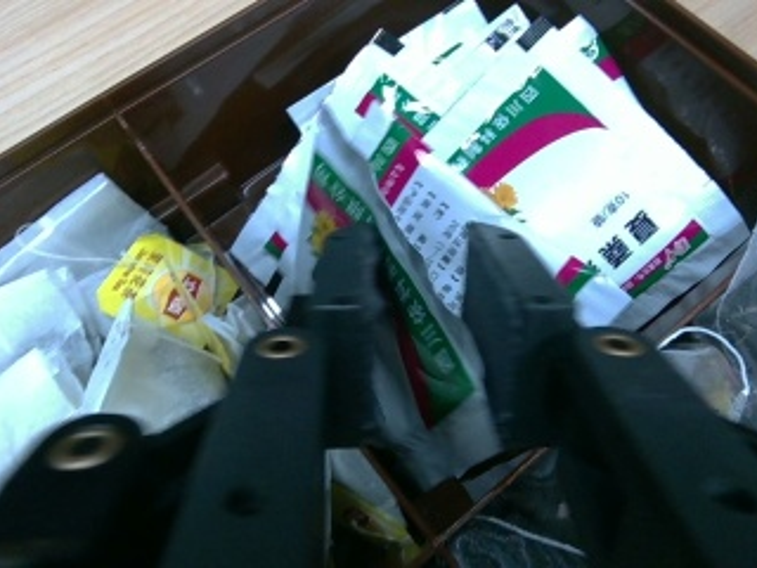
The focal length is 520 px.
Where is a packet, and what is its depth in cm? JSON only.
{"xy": [79, 237], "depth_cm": 13.4}
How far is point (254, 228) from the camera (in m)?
0.166
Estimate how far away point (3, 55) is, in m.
0.212
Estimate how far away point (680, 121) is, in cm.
14.3
